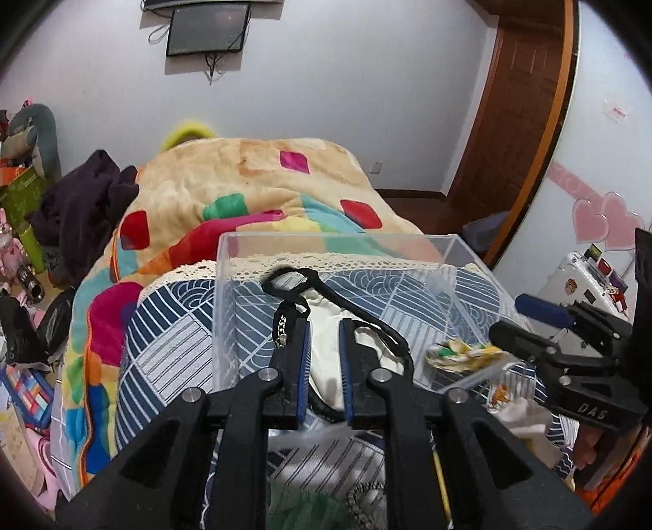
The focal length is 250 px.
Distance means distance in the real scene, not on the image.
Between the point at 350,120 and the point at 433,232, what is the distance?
0.980 metres

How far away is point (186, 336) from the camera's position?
0.617ft

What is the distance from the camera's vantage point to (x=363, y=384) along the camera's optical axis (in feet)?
0.252

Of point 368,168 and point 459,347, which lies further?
point 368,168

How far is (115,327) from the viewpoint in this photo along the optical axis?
0.292 meters

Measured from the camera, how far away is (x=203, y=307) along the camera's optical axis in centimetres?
21.6

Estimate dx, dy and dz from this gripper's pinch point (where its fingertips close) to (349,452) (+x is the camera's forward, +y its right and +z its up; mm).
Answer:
(13, 16, -102)

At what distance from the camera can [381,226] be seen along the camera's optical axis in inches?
21.55

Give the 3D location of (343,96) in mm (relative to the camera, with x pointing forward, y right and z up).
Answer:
(1287, 104, 1018)

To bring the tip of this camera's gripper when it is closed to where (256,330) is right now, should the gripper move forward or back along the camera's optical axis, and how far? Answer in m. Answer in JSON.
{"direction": "forward", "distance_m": 0.081}

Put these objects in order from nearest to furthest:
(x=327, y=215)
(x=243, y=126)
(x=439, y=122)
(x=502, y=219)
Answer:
(x=327, y=215) < (x=243, y=126) < (x=502, y=219) < (x=439, y=122)

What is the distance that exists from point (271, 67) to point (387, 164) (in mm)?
1111

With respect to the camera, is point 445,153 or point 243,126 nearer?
point 243,126

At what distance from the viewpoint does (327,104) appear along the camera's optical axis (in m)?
1.287

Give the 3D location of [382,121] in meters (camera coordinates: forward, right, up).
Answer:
(1.492, 0.382, 0.974)

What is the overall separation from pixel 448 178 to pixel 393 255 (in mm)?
2190

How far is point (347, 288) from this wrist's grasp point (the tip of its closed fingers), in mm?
144

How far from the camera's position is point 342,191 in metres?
0.622

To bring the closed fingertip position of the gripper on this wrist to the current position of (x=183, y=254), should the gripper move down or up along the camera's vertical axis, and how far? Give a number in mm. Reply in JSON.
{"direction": "up", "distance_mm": 50}

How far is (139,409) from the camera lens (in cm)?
12.7

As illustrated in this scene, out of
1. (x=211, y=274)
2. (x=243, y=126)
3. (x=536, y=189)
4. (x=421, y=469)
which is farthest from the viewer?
(x=243, y=126)

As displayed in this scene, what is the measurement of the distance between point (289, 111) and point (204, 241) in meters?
1.217

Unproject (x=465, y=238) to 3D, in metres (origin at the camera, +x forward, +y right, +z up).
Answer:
(1.675, 1.039, 0.187)

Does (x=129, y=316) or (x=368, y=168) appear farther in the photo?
(x=368, y=168)

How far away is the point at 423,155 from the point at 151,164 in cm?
191.5

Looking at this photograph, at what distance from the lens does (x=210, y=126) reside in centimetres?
112.0

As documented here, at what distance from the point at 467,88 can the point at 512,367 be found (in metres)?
2.226
